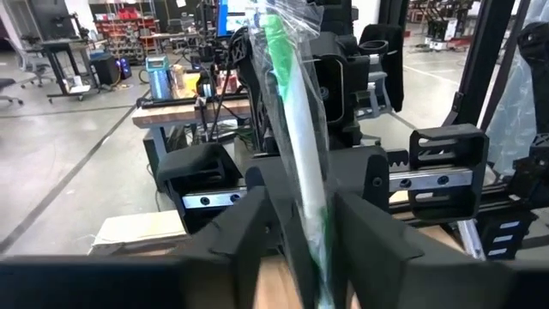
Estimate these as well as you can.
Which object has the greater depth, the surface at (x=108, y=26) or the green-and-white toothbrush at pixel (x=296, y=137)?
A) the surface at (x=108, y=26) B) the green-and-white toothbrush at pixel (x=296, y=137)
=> A
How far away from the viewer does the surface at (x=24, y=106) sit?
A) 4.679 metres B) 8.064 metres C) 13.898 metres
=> A
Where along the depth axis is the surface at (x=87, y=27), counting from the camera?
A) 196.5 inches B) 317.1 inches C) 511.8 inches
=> A
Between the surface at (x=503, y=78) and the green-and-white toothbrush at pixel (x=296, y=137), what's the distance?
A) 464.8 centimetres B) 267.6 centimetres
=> B
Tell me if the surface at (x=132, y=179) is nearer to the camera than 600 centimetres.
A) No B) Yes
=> B
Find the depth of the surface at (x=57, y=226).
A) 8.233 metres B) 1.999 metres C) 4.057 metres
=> B
